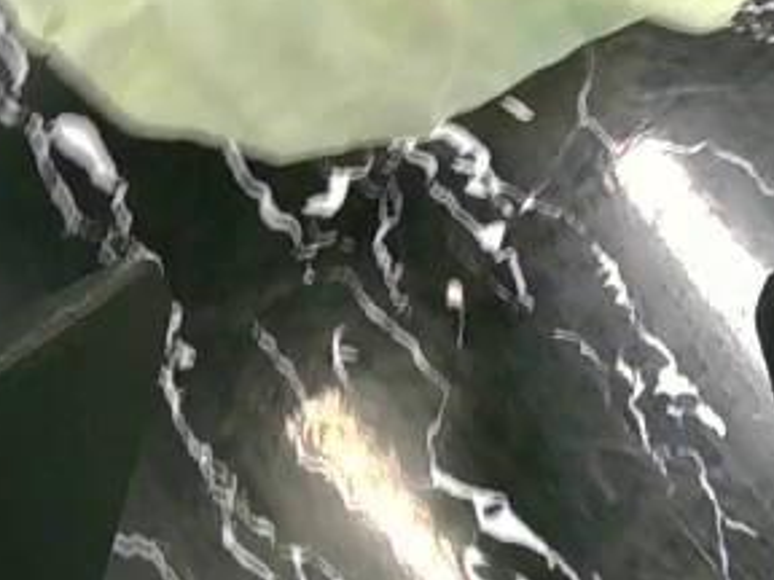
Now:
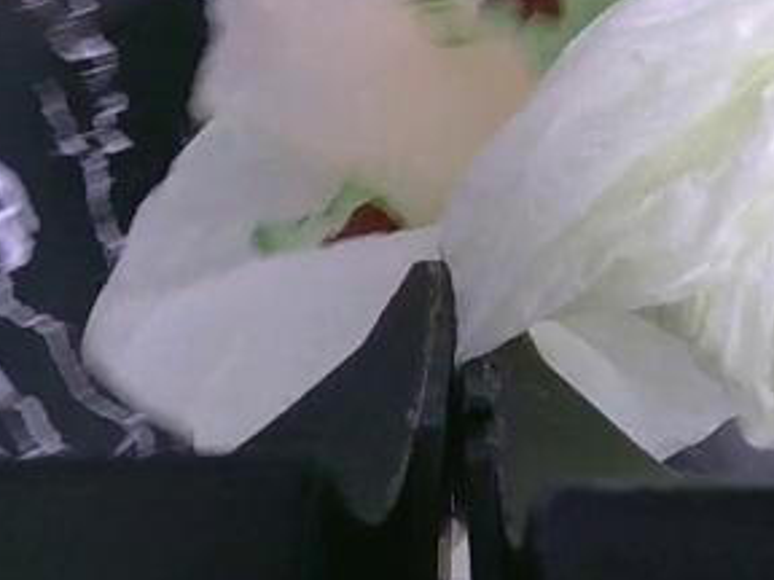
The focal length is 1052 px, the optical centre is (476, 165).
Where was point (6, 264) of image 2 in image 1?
hidden
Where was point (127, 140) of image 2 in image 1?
[196, 348]
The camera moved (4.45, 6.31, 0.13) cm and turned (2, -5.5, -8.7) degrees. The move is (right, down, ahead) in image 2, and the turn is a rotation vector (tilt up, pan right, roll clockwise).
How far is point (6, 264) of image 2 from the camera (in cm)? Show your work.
Match in image 1: hidden, so can't triangulate
Depth ≈ 32.1 cm
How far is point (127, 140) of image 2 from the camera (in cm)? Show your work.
Match in image 1: (196, 348)
Lens distortion: small
With the camera's turn undone = (196, 348) rotated by (-2, 5.5, 8.7) degrees = (273, 345)
Parallax in y = 345 − 140 = 205 px
Pixels from centre = 345 − 165 = 180 px
Depth = (focal length × move down − pixels from centre × move ahead) / parallax = (1052 × 6.31 − 180 × 0.13) / 205 = (6638.12 − 23.4) / 205 = 6614.72 / 205 = 32.3 cm
